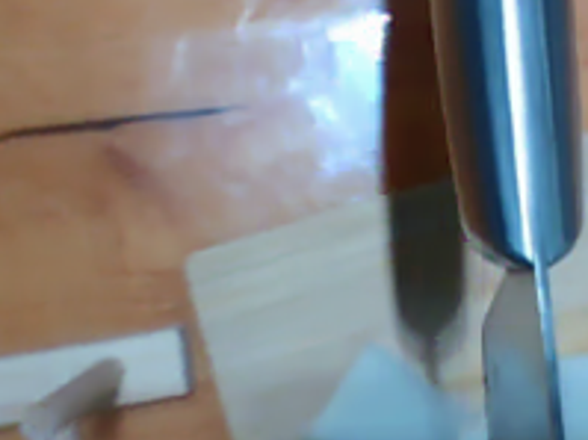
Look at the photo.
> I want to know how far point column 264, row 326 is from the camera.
38.0 cm
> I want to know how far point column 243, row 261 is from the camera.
38.1 cm
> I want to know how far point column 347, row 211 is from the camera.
38.1 cm
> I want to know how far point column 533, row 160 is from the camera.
18.4 cm
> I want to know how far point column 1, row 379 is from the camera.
39.1 cm
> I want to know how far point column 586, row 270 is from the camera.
37.8 cm
